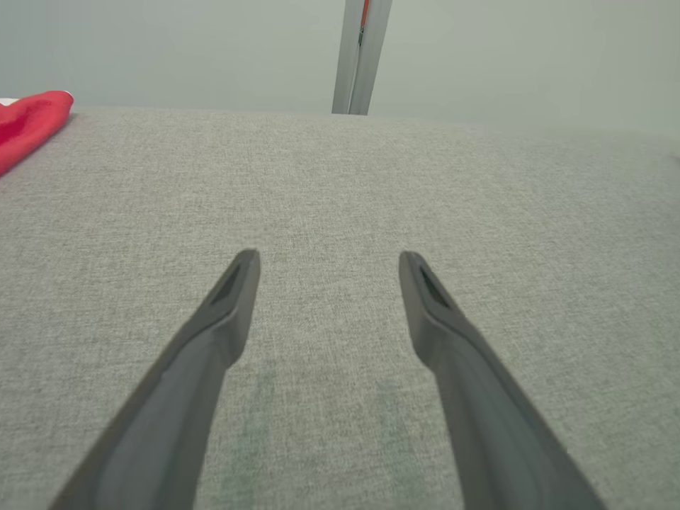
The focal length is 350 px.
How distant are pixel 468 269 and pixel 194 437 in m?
0.174

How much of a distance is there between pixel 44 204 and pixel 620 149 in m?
0.562

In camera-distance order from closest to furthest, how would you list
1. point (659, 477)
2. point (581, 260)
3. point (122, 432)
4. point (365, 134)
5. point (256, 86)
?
1. point (122, 432)
2. point (659, 477)
3. point (581, 260)
4. point (365, 134)
5. point (256, 86)

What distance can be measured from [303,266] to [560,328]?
0.138 meters

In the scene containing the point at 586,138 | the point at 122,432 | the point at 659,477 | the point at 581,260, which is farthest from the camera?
the point at 586,138

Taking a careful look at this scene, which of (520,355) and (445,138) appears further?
(445,138)

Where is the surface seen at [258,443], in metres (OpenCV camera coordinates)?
(-0.030, 0.069, 0.125)

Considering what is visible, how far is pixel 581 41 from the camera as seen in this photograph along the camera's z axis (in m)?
0.679

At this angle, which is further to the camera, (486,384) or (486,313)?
(486,313)

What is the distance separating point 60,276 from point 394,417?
0.550 feet

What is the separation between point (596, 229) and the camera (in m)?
0.255

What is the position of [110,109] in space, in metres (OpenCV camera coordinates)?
(-0.215, -0.137, 0.300)

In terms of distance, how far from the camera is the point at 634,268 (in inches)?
9.06

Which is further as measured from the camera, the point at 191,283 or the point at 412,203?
the point at 412,203

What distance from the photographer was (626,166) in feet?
1.195

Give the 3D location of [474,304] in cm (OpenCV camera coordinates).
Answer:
(7.0, 2.6, 18.5)

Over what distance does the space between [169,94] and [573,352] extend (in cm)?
67.3

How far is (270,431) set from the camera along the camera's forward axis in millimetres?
128

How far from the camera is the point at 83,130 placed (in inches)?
10.30

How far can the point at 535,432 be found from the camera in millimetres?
58

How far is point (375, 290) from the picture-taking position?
0.596 ft

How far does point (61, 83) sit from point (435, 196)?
65.6 centimetres

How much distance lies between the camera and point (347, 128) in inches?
12.85
